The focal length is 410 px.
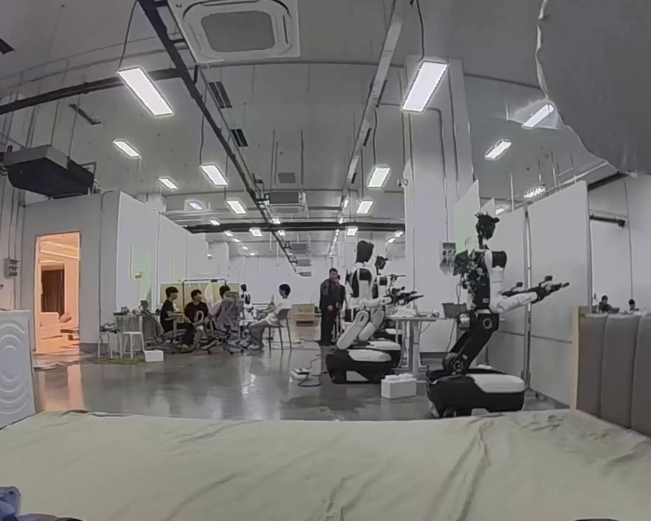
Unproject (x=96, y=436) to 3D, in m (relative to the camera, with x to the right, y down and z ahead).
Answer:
(-0.669, 0.480, 0.976)

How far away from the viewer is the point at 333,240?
8.589 metres

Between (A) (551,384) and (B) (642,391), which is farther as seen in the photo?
(A) (551,384)

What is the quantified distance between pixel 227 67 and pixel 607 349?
25.218 feet

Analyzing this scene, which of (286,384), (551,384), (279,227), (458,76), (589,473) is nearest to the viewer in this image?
(589,473)

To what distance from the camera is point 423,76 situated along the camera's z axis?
4390mm

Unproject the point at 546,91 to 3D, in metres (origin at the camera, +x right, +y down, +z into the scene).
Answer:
(0.933, -0.765, 1.516)

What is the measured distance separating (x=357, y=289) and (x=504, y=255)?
1.988 m

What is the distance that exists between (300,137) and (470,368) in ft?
25.441

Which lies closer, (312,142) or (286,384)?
(286,384)

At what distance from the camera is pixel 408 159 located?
6917mm

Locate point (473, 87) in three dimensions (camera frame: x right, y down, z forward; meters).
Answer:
(2.891, -3.547, 7.466)

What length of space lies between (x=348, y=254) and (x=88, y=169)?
222.49 inches

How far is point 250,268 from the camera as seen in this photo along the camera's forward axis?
27.210ft

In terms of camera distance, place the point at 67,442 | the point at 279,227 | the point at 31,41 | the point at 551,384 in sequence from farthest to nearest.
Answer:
the point at 279,227, the point at 31,41, the point at 551,384, the point at 67,442

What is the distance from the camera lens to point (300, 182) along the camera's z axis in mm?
9496

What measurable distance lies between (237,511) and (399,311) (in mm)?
3760

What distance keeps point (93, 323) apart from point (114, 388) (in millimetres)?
3407

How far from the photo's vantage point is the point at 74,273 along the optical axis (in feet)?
23.471

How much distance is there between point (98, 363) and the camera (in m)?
5.679

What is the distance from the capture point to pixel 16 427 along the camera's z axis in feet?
3.173

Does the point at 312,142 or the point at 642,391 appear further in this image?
the point at 312,142

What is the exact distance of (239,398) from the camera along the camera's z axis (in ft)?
12.111
